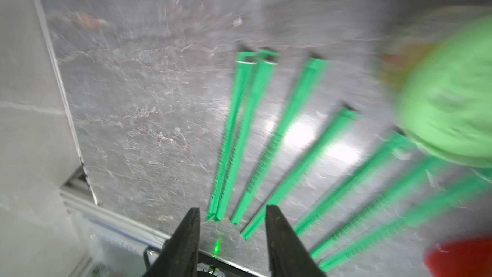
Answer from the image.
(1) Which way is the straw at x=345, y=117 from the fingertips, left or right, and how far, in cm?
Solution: 9 centimeters to the right
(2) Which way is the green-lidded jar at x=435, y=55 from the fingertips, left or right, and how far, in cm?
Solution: 9 centimeters to the right
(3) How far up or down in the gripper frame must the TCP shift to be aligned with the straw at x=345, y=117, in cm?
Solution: 2 centimeters up
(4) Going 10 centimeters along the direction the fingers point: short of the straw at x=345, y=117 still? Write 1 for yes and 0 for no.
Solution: 0
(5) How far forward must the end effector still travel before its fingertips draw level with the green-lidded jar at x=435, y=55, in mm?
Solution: 20 millimeters
